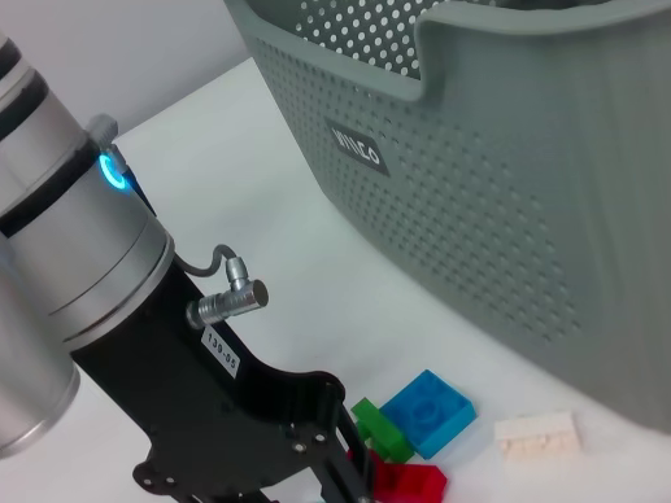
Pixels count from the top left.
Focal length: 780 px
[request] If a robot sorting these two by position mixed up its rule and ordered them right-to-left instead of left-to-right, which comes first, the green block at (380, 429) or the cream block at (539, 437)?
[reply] The cream block.
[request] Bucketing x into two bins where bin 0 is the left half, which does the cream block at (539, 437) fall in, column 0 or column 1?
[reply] Column 1.
